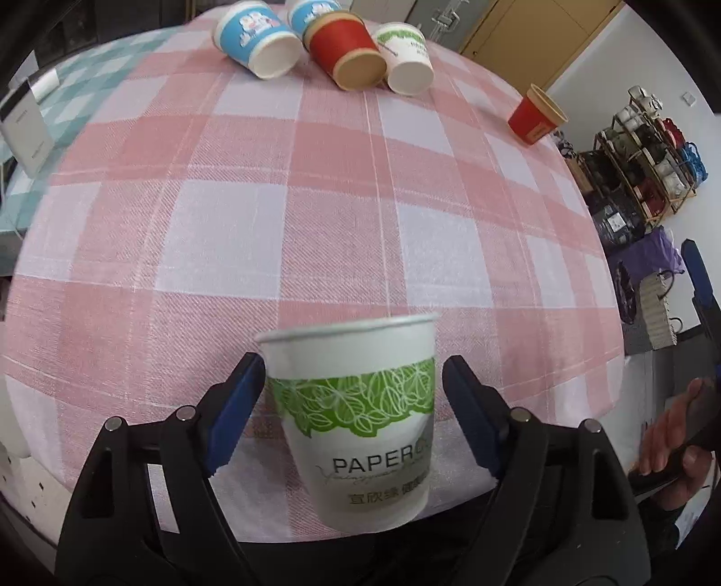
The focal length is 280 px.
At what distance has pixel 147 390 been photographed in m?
0.11

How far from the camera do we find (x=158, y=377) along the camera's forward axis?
11.5cm

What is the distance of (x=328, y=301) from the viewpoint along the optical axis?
158 millimetres

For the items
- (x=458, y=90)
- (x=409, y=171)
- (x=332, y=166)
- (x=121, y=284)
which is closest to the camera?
(x=121, y=284)

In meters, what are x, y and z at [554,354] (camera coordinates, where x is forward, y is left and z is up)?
(0.205, -0.189, -0.067)

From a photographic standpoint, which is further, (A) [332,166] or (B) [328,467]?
(A) [332,166]

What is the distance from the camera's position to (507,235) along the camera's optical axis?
23.1 centimetres

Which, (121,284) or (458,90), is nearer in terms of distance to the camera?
(121,284)

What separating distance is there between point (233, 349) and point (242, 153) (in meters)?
0.14

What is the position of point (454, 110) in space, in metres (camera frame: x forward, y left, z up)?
(0.291, -0.131, 0.224)

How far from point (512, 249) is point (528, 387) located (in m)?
0.13

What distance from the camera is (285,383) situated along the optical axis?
3.47 inches

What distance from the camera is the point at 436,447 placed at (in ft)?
0.48

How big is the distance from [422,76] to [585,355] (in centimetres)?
36.1

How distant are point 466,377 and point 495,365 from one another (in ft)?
0.36

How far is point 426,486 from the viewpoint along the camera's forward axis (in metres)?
0.09

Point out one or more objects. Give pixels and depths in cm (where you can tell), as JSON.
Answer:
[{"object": "pink checked tablecloth", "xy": [316, 203], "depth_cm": 17.8}, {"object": "green leaf band", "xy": [361, 424]}]

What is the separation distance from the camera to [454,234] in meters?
0.21
